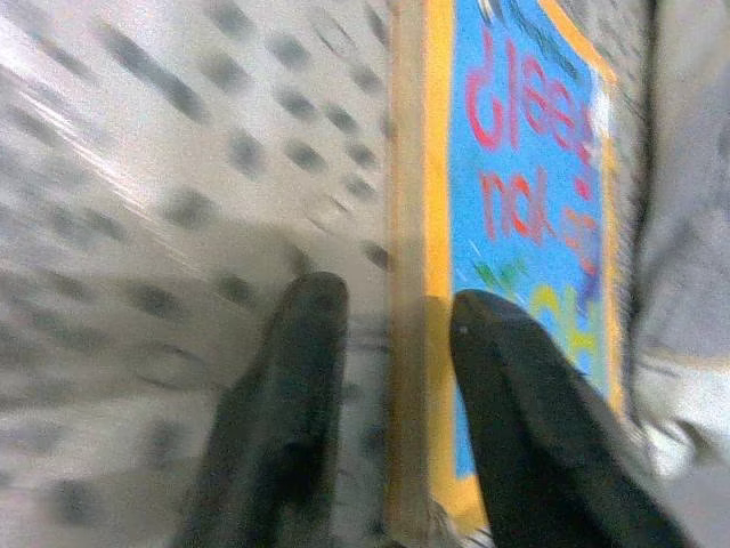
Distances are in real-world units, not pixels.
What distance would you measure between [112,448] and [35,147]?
47 millimetres

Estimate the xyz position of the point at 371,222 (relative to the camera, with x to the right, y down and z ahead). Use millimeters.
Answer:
(1, -12, 110)

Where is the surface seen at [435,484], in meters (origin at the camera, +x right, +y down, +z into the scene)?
(0.016, 0.050, 0.110)

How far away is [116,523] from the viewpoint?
0.072 m

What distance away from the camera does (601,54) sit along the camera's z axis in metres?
0.206

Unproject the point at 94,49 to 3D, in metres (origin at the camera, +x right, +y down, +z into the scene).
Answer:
(-0.043, -0.035, 0.073)

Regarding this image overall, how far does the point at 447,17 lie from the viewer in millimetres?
124

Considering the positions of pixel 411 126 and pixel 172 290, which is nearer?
pixel 172 290

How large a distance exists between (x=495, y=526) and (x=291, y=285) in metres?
0.056

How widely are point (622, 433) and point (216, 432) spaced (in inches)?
2.27

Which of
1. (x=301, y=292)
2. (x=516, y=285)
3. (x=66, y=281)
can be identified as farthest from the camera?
(x=516, y=285)

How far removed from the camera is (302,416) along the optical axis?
6.8 centimetres

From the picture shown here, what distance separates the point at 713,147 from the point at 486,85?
20.7 centimetres

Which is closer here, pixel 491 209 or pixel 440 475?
pixel 440 475

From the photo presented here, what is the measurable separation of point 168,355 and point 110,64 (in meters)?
0.048

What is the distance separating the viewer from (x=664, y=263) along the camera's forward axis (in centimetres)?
25.1

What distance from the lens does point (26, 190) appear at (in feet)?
0.219

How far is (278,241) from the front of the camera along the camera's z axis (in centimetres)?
9.5

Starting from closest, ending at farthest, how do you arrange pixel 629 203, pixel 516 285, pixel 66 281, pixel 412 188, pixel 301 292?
pixel 66 281 → pixel 301 292 → pixel 412 188 → pixel 516 285 → pixel 629 203

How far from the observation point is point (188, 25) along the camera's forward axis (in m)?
0.083

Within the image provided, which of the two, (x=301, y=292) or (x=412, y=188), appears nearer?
(x=301, y=292)

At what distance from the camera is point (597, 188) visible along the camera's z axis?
19.6cm

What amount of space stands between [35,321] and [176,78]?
0.152ft
